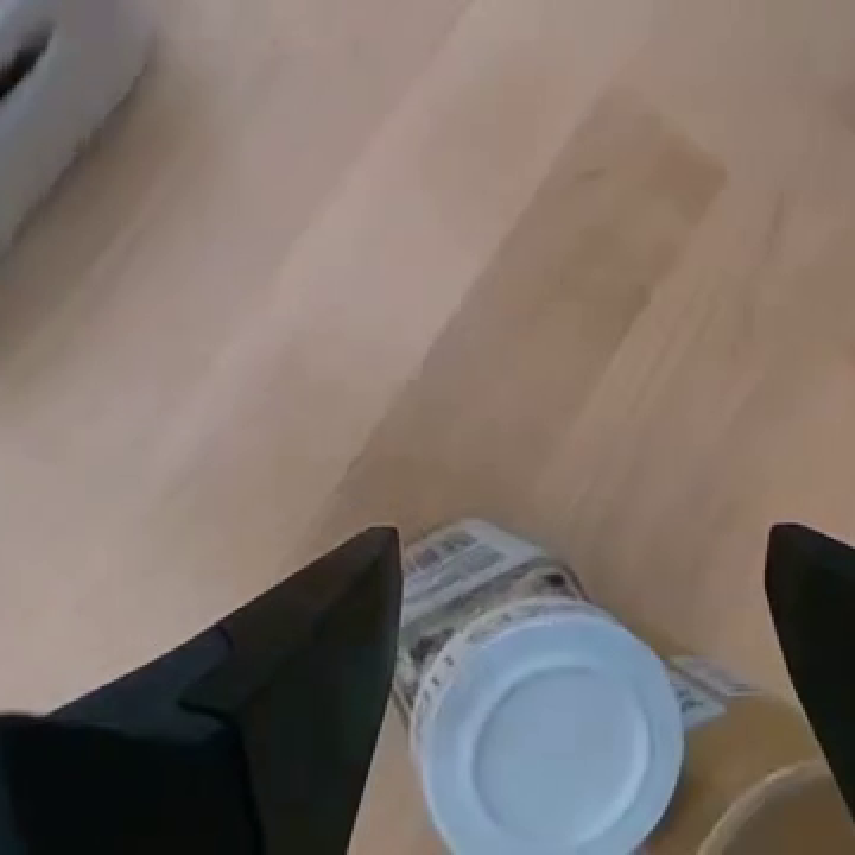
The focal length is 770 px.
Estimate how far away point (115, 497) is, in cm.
20.0
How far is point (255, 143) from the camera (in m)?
0.21
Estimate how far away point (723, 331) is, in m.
0.25
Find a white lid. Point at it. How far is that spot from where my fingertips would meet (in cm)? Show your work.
Where the fingertips would meet: at (576, 570), depth ≈ 11.0 cm
White lid: at (549, 725), depth ≈ 12.1 cm
Forward = object depth − fingertip depth = 12.1 − 11.0 = 1.1 cm
Right of the fingertips ≈ -0.3 cm
Down from the fingertips ≈ 2.6 cm
Total distance = √(forward² + right² + down²) = √(1.1² + (-0.3)² + 2.6²) = 2.8 cm
